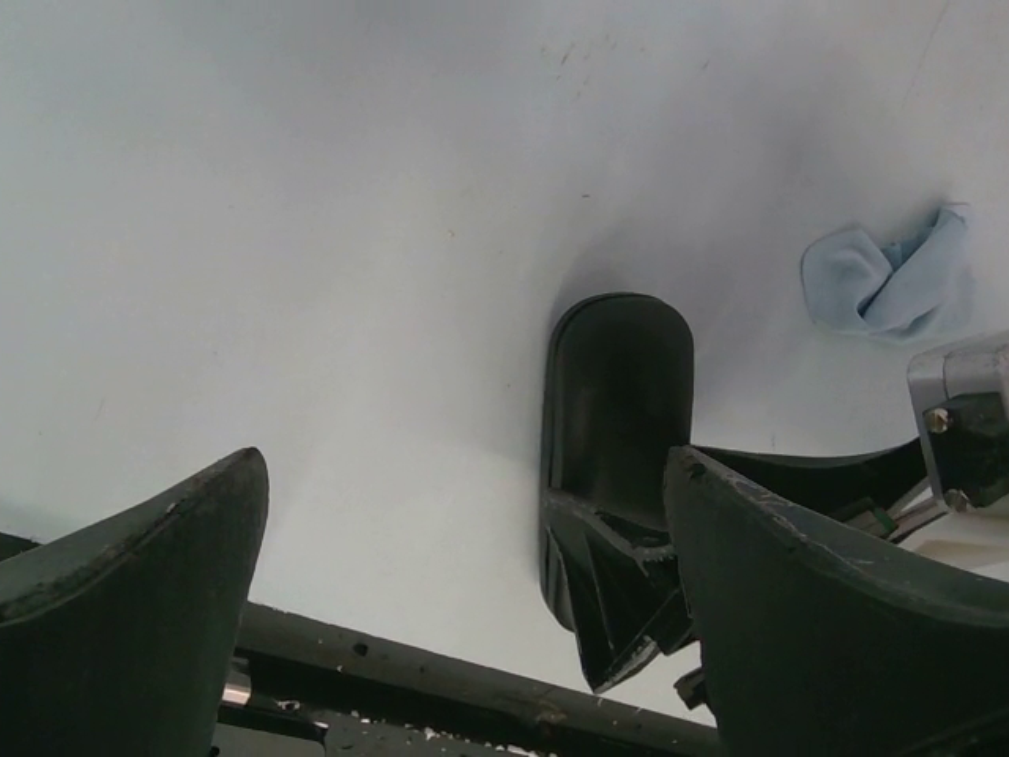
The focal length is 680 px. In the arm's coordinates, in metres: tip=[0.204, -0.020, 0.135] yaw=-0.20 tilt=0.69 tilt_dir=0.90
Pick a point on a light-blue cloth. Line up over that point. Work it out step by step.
Light-blue cloth: pixel (888, 292)
Spot straight below the gripper: (351, 339)
Offset right in the image ≈ 0.271 m
Offset up in the image ≈ 0.005 m
Image right, in the arm's axes = (cos(yaw), sin(yaw)) = (cos(-0.20), sin(-0.20)) = (0.980, -0.199)
Image up, in the arm's axes = (-sin(yaw), cos(yaw)) = (0.199, 0.980)
Move = offset right × image right + offset up × image up = 0.271 × (0.980, -0.199) + 0.005 × (0.199, 0.980) = (0.267, -0.049) m
Goal = tip + move = (0.204, -0.020) + (0.267, -0.049) = (0.471, -0.069) m
Length of the move = √(0.267² + (-0.049)²) = 0.271 m
Lined up to begin with (within 0.02 m)? 0.271 ≥ 0.02, so no
